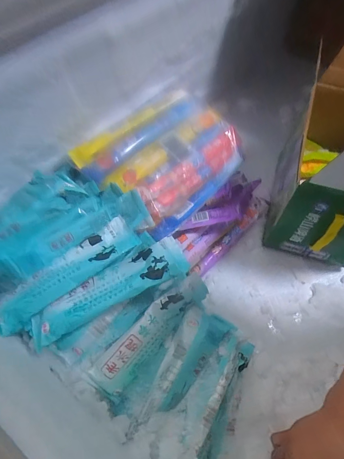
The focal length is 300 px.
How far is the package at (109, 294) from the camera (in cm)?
36.4
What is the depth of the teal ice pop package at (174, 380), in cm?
41.5
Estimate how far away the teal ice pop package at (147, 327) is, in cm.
40.3
